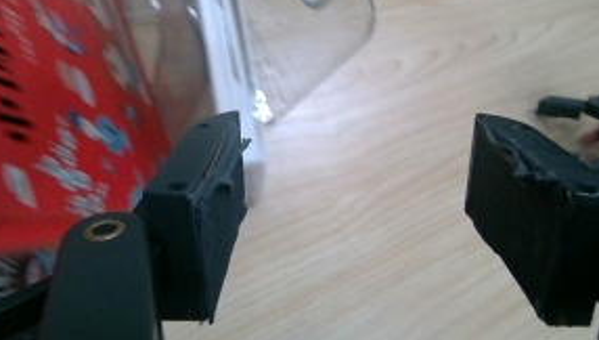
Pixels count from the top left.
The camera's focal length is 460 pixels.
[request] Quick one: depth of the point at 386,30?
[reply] Close to 403 mm.
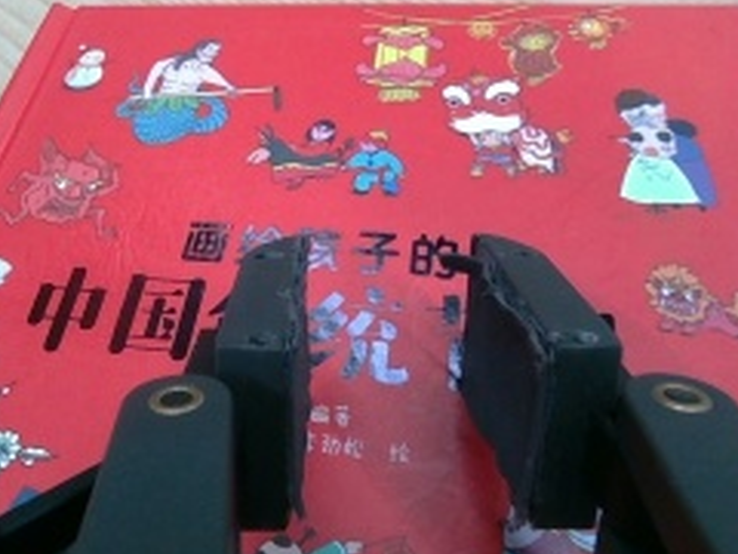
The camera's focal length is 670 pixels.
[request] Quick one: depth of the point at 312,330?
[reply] Close to 122 mm.
